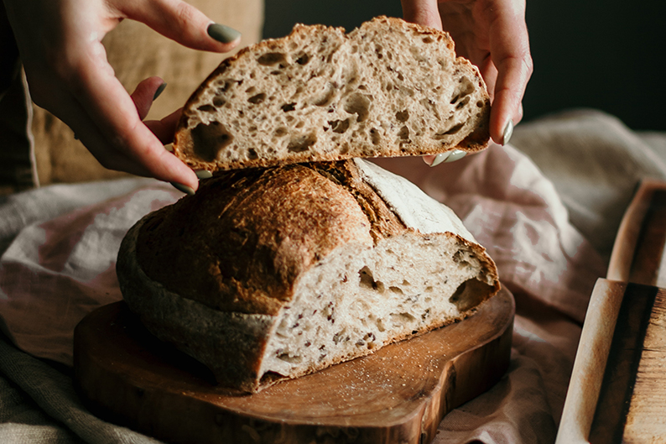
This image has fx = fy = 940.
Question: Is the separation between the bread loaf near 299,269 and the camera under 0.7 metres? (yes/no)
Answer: yes

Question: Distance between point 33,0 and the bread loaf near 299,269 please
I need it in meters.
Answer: 0.175

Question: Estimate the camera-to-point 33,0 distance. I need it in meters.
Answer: 0.427

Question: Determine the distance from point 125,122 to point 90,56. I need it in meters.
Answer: 0.033

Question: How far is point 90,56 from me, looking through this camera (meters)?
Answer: 0.422

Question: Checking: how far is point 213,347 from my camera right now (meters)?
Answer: 0.461

